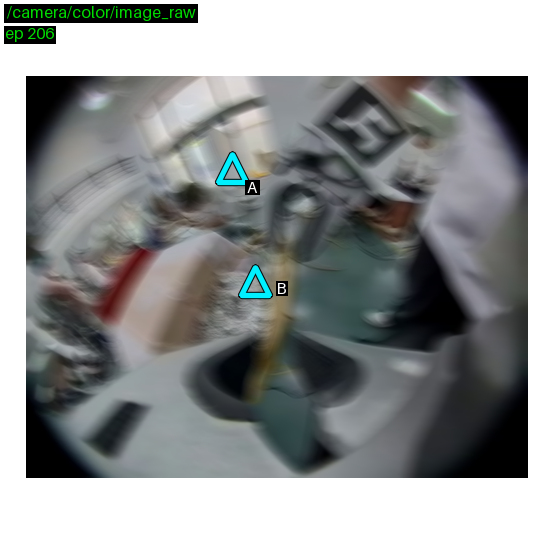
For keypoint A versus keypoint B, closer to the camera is keypoint B.
